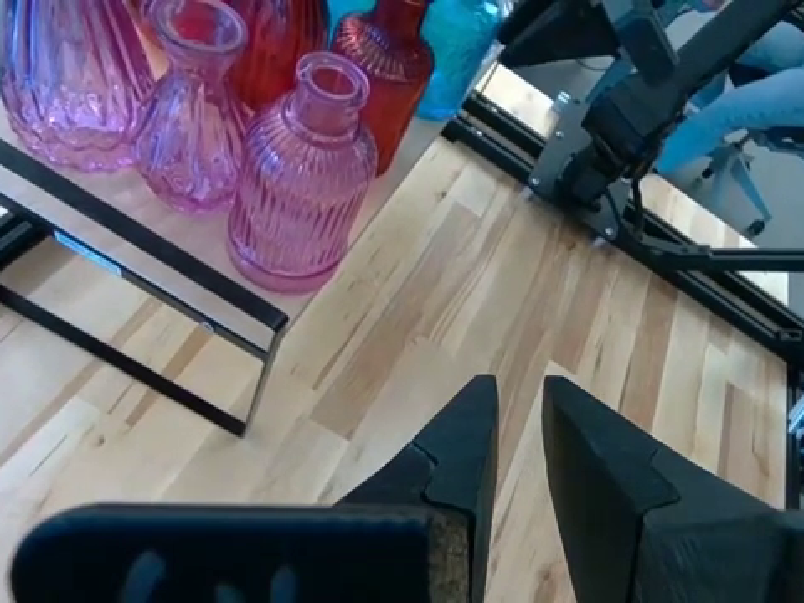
Prompt: Give me the in-plane correction for aiming the gripper at the red vase at (379, 41).
Response: Shift 0.064 meters left and 0.090 meters up.

Prompt: How far to the side of the end effector does the turquoise-blue vase at (461, 25) lie?
Response: 0.022 meters left or so.

Prompt: Up or down relative to the camera picture to get the arm pointing at the turquoise-blue vase at (461, 25)?
Response: Direction: up.

Prompt: Along the gripper's pointing direction, would the turquoise-blue vase at (461, 25) lie beyond a 0.1 meters advance? Answer yes or no.
Response: yes

Prompt: Robot, how far forward along the tool axis is the red vase at (379, 41) from your fingertips?
Response: 0.224 meters.

